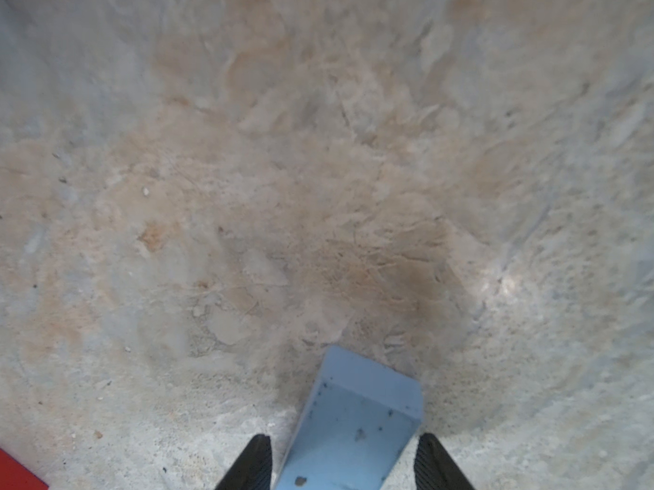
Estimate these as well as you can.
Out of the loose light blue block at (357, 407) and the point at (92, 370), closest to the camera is the loose light blue block at (357, 407).
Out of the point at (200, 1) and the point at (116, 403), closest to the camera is the point at (200, 1).
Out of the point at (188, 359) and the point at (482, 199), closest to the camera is the point at (482, 199).
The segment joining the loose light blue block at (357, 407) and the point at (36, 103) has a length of 11.2 centimeters.
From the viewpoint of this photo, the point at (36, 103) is 8.9 centimeters away.
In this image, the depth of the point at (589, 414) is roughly 8.4 centimeters.
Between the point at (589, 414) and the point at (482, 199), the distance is 6.7 centimeters.
